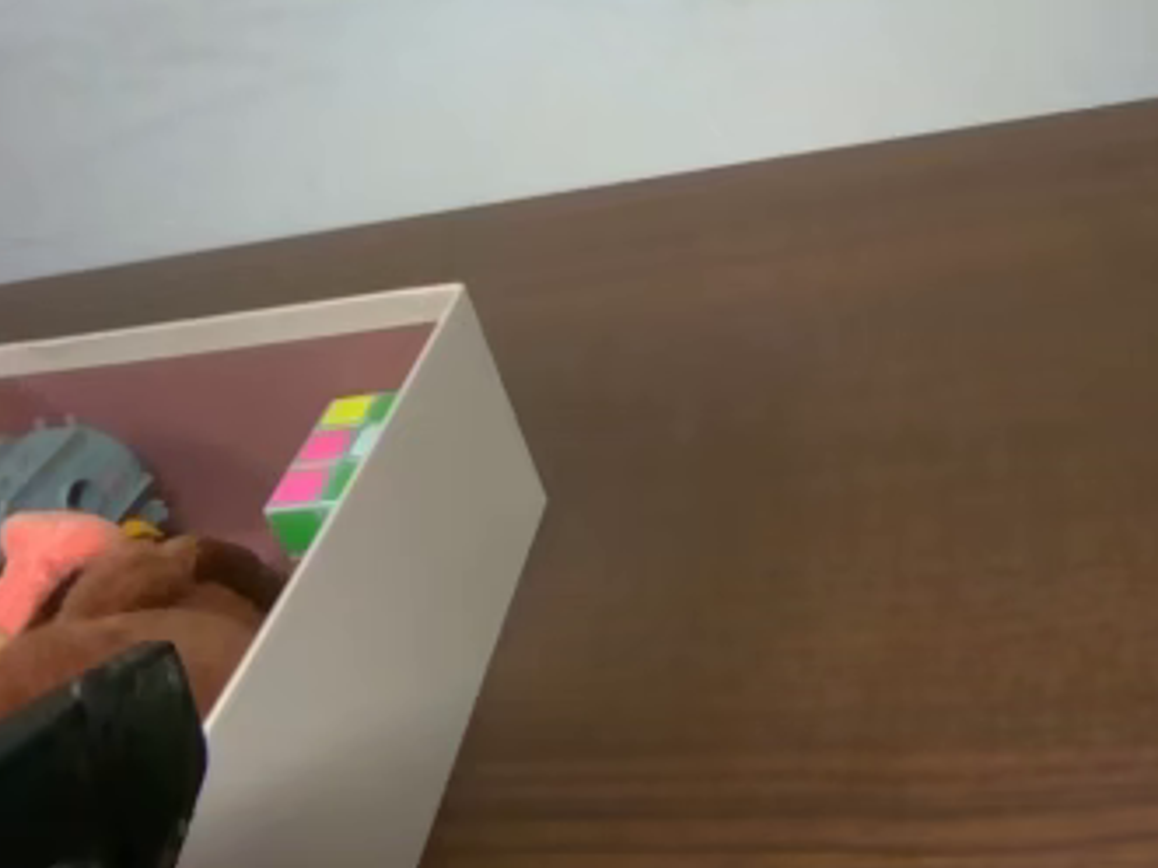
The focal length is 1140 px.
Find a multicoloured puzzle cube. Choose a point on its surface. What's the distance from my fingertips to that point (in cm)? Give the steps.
Where the fingertips would meet: at (743, 703), depth ≈ 9.5 cm
Multicoloured puzzle cube: at (330, 442), depth ≈ 35.9 cm
Ahead = object depth - fingertip depth = 35.9 - 9.5 = 26.4 cm
Right of the fingertips ≈ -13.1 cm
Down from the fingertips ≈ 1.5 cm
Total distance = sqrt(ahead^2 + right^2 + down^2) = sqrt(26.4^2 + (-13.1)^2 + 1.5^2) = 29.5 cm
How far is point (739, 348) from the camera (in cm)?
46.7
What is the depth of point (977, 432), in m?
0.392
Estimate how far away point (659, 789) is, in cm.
29.3
